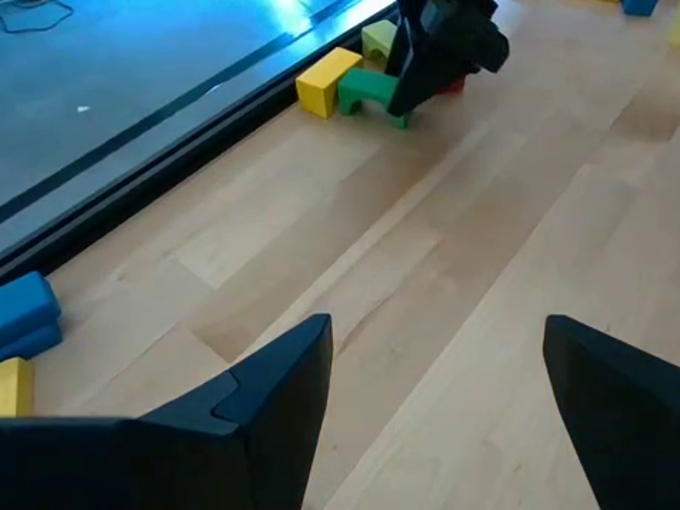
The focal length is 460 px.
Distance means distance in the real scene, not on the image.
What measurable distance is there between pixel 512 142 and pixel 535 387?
213mm

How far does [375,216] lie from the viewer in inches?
13.35

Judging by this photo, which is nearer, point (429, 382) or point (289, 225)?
point (429, 382)

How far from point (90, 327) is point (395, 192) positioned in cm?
22.4

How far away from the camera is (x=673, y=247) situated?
0.301 metres

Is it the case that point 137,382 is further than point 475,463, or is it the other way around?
point 137,382

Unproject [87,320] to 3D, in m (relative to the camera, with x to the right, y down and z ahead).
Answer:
(-0.158, 0.042, 0.307)

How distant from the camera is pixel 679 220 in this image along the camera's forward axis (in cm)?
31.5

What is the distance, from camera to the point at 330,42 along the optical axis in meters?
0.451

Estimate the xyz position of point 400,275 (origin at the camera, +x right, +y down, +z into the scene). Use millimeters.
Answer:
(41, 13, 307)

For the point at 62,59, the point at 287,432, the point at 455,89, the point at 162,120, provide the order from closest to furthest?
the point at 287,432 < the point at 455,89 < the point at 162,120 < the point at 62,59

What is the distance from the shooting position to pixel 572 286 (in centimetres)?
29.0

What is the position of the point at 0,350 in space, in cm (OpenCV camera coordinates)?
(-19.2, 5.4, 28.0)

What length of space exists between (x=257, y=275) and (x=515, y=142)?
23.6 cm

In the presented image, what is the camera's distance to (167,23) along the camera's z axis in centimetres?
231.1

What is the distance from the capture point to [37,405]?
0.906ft

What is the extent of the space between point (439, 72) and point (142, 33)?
7.728 ft

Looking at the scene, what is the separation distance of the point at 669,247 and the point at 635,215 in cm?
3.4

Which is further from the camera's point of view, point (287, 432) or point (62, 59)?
point (62, 59)

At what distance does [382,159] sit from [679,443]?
0.333 meters

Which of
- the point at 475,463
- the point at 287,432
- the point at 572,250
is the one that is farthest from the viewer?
the point at 572,250

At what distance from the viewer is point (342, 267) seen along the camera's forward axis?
0.314 metres

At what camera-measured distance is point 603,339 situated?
8.5 cm
